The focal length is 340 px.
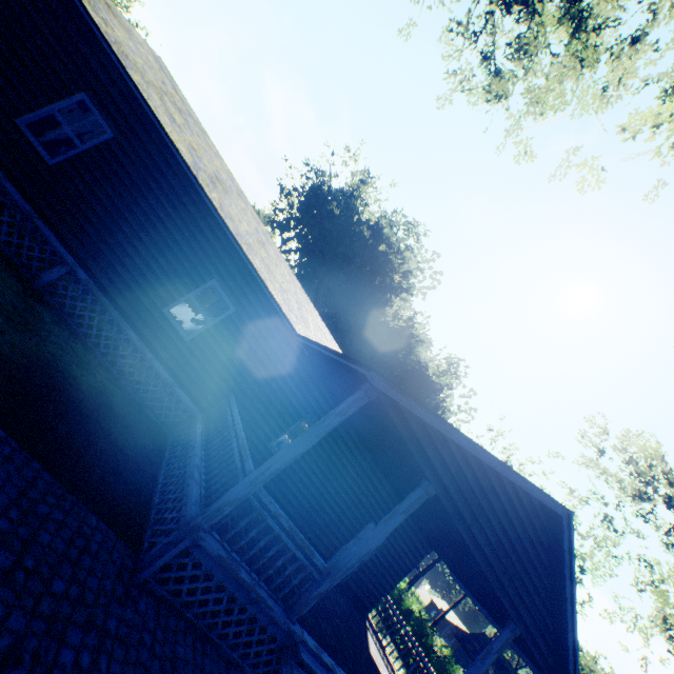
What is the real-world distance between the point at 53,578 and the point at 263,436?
6.76 m

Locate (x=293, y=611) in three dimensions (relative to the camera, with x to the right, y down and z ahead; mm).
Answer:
(-757, 4751, 5836)

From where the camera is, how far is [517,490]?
7.51m

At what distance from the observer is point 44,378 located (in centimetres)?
600

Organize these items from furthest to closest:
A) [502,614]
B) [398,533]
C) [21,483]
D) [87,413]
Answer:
[398,533] > [502,614] > [87,413] > [21,483]

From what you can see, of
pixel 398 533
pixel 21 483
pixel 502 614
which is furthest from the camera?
pixel 398 533

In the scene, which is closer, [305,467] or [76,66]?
[76,66]

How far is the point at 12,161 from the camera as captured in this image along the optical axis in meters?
7.54

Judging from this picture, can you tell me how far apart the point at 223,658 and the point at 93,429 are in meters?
4.52

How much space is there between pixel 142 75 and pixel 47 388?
752 centimetres

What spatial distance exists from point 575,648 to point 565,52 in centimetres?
1711

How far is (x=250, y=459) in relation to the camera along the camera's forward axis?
6000 mm

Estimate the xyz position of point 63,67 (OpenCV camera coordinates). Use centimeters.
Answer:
(-621, -611, 766)

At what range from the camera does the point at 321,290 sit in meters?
48.1

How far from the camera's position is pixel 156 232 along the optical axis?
8.71 metres

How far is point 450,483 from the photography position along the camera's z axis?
676cm

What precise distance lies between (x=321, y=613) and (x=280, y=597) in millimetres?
2434

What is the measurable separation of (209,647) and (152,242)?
8527 mm

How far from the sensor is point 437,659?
65.6ft

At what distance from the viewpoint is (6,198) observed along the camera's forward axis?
7.66 meters

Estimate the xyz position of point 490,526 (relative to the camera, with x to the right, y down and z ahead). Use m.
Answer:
(3.33, 4.11, 7.33)

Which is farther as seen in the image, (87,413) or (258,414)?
(258,414)

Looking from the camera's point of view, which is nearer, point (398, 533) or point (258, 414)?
point (258, 414)
